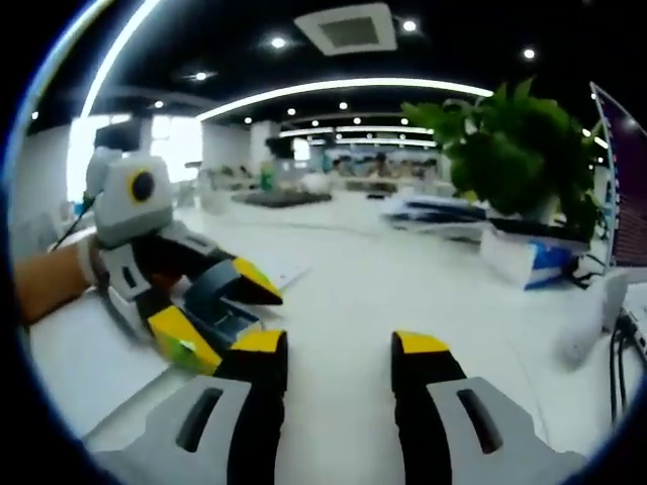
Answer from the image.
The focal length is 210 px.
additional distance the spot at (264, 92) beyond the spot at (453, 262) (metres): 3.171
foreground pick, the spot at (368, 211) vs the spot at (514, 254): spot at (514, 254)
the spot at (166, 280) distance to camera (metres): 0.151
